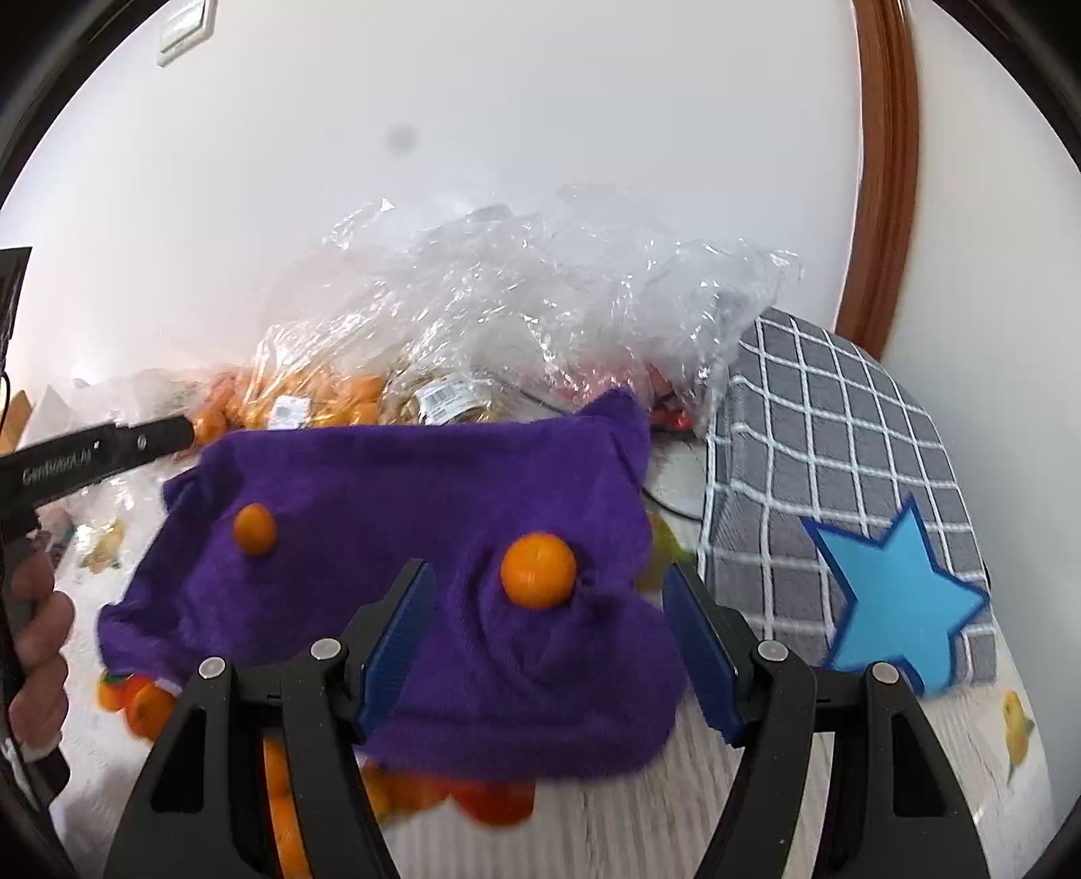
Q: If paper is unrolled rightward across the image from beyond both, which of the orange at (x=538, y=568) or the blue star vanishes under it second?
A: the blue star
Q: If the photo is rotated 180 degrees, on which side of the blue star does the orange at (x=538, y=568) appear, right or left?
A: right
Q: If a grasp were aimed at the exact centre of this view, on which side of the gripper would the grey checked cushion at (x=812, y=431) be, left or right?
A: right
